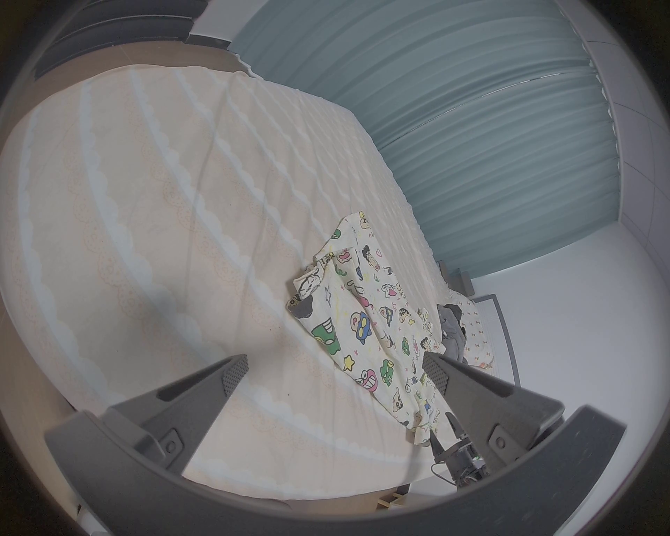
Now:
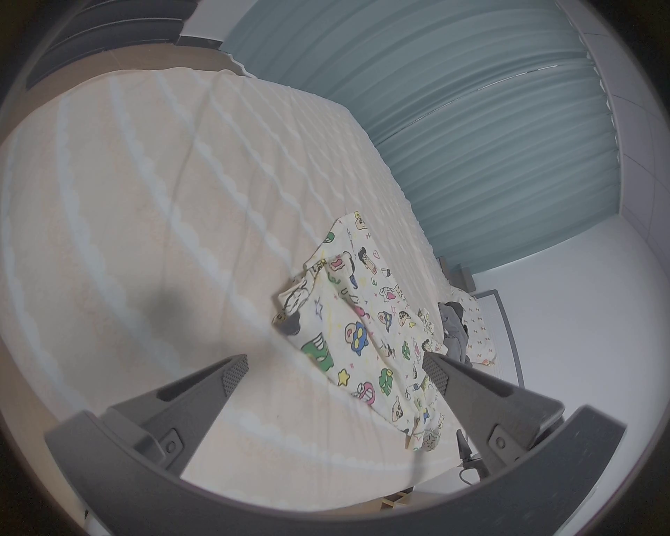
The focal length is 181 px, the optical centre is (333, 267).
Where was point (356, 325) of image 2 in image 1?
[360, 314]
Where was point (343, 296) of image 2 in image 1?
[349, 287]
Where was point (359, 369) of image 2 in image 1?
[363, 356]
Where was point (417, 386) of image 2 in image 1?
[415, 380]
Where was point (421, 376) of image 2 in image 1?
[419, 372]
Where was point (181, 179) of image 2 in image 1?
[205, 171]
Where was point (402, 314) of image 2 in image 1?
[402, 311]
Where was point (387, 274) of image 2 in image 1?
[389, 272]
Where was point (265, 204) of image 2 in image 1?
[279, 199]
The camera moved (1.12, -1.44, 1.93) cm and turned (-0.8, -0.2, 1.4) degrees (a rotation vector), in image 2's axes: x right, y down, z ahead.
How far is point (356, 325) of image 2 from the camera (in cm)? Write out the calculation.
Match in image 1: (360, 314)
Lens distortion: small
Without the rotation = (360, 314) rotated by (0.8, 0.2, -1.4) degrees = (362, 311)
Parallax in y = 311 - 325 = -14 px
Pixels from centre = 311 - 267 = 44 px
Depth = (focal length * move down - pixels from centre * move ahead) / parallax = (181 * (-1.44) - 44 * 1.93) / (-14) = (-260.64 - 84.92) / (-14) = -345.56 / (-14) = 24.7 cm
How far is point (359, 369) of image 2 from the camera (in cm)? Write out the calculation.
Match in image 1: (363, 356)
Lens distortion: too large to triangulate
Depth ≈ 23.0 cm
